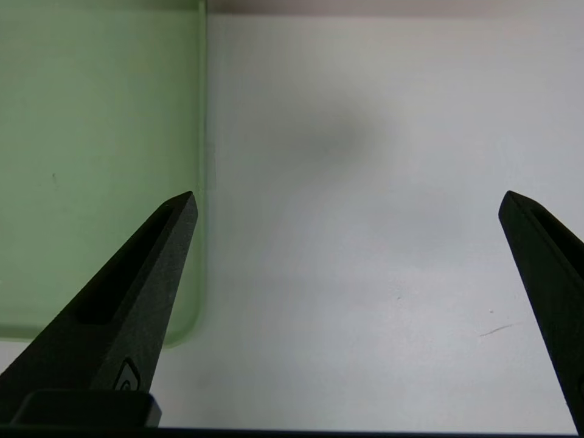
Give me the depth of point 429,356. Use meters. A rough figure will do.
0.26 meters

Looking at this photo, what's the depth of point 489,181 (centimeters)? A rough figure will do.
25 centimeters

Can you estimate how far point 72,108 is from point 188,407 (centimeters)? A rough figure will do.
23 centimeters

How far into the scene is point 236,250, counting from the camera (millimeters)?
274 millimeters

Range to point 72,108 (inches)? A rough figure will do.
11 inches

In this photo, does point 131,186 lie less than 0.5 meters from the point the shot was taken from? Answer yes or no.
Yes

